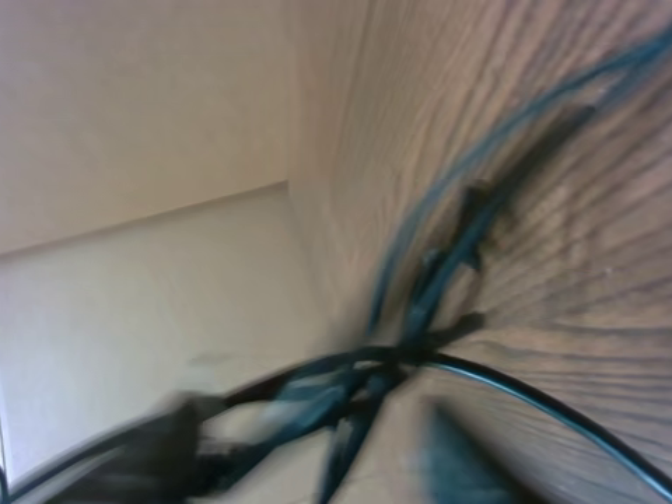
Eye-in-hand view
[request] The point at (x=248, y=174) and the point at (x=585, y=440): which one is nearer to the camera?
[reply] the point at (x=585, y=440)
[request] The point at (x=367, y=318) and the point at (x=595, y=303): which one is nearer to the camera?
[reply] the point at (x=595, y=303)
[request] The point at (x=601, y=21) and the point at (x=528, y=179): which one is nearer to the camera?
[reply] the point at (x=601, y=21)
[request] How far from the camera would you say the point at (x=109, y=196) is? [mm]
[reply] 718 millimetres
